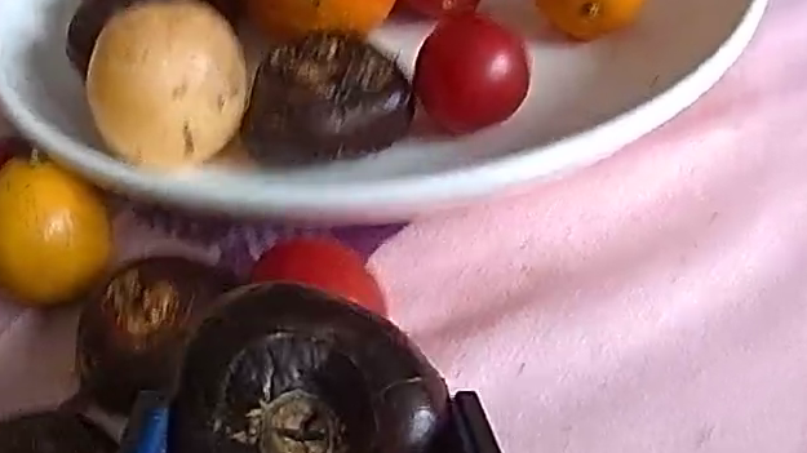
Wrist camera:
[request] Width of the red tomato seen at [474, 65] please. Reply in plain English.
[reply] Maybe 2.9 cm.
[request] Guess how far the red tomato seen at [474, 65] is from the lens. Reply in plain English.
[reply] It's about 19.0 cm away.
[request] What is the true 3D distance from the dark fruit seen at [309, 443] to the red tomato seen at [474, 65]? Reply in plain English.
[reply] Somewhere around 11.3 cm.
